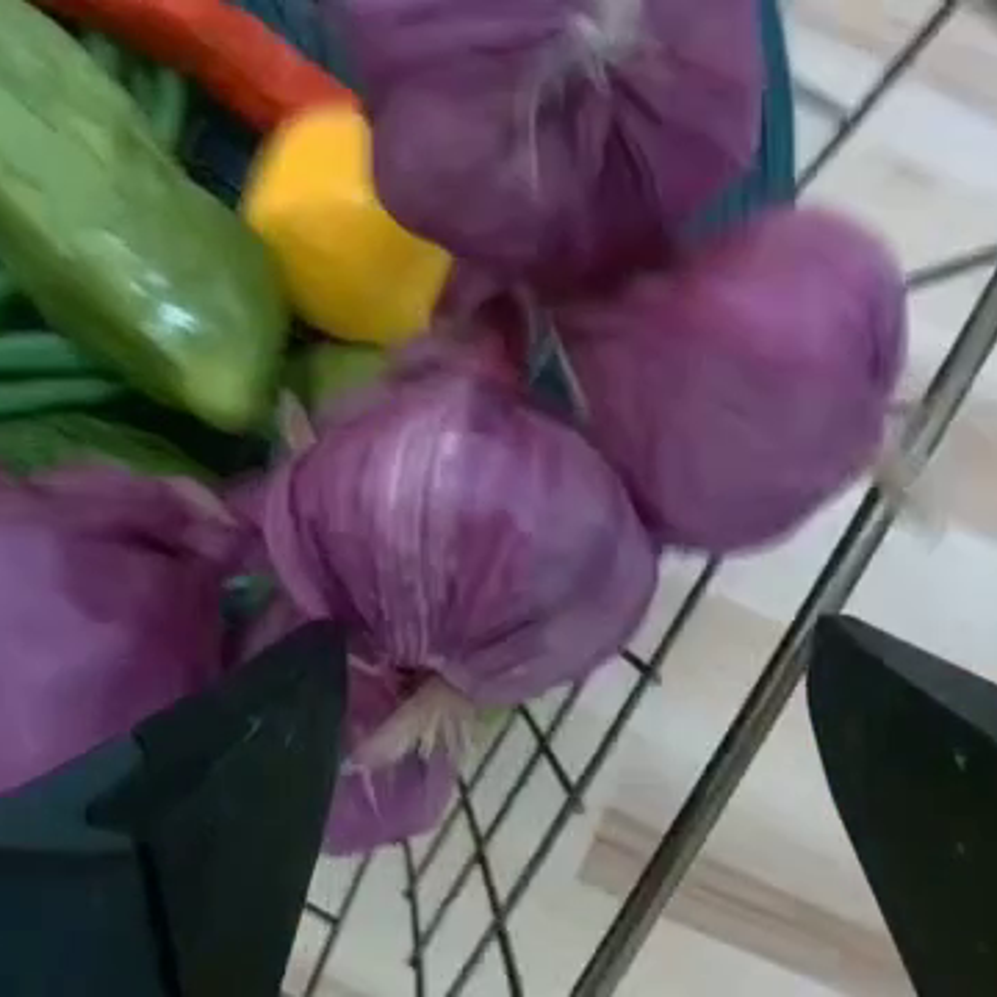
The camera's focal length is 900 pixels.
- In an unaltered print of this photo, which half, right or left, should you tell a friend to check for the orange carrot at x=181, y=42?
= left
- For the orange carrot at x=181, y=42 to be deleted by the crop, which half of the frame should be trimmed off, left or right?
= left
